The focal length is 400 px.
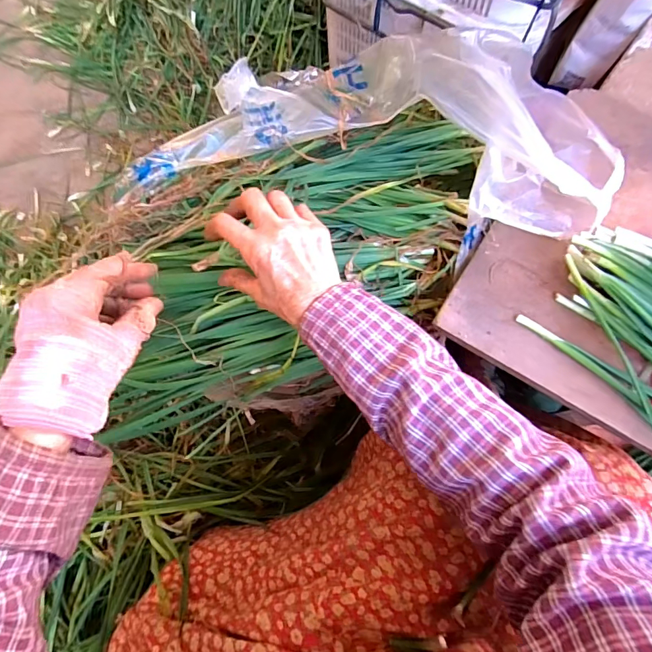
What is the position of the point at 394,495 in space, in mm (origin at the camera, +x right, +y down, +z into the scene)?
(63, 154, 363)

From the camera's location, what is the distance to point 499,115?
16.50 inches

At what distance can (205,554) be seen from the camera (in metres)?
0.501

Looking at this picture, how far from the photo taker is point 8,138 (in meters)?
1.022

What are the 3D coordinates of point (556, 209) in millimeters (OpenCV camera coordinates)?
(268, -135, 465)

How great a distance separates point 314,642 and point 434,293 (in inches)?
14.88

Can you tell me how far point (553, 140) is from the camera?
46.5cm

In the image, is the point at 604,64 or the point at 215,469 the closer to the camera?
the point at 215,469

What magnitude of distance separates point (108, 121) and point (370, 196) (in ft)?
3.022

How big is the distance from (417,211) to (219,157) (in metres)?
0.256

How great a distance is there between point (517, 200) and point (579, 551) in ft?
1.215

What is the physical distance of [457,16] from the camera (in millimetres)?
676

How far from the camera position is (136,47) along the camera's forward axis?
1081 millimetres

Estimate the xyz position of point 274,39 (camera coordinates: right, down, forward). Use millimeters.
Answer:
(-133, -734, 1025)

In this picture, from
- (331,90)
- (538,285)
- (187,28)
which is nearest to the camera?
(538,285)

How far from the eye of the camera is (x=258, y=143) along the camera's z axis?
1.664ft

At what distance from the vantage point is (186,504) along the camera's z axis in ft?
1.841

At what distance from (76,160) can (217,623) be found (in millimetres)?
1071

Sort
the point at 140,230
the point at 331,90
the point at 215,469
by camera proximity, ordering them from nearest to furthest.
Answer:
the point at 140,230
the point at 331,90
the point at 215,469

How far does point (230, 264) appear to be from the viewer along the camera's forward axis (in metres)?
0.387

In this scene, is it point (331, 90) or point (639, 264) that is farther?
point (331, 90)

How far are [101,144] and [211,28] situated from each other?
42.5cm

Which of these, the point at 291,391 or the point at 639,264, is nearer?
the point at 639,264
